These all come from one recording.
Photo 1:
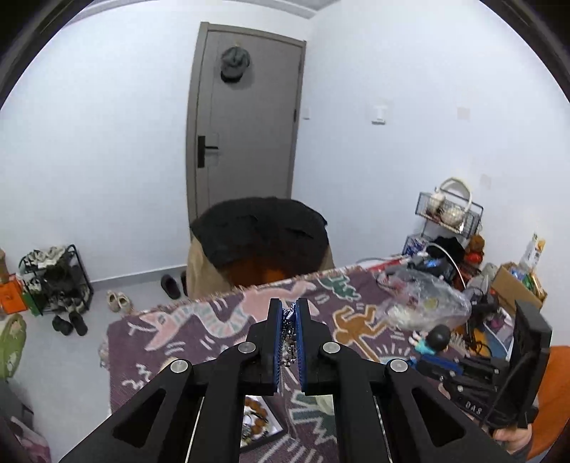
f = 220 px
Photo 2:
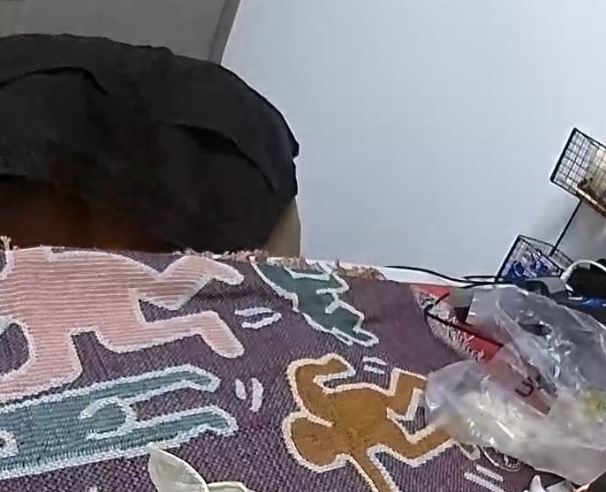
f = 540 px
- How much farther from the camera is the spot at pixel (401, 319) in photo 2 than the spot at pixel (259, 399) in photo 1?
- 0.25m
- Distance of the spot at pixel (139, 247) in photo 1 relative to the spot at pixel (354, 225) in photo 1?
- 1.61m
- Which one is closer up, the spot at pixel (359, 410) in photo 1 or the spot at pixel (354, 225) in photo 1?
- the spot at pixel (359, 410) in photo 1
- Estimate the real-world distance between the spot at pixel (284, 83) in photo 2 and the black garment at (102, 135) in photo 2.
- 0.99m
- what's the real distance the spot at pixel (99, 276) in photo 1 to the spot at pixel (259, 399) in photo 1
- 1.85m
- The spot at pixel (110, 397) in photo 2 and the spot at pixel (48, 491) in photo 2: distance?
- 0.09m
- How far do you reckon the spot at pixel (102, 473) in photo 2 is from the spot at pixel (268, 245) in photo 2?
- 0.44m
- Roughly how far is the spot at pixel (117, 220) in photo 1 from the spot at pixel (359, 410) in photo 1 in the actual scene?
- 1.79m
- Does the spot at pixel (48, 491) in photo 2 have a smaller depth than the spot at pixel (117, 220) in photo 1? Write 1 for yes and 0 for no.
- 1
